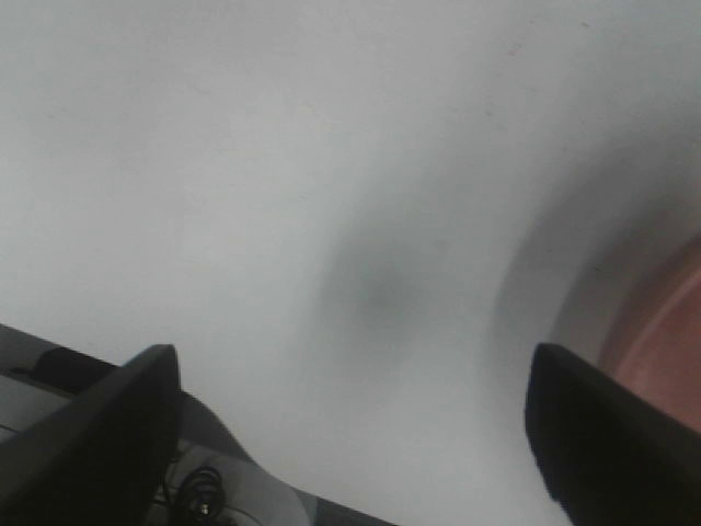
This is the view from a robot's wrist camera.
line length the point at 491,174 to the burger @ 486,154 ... not in view
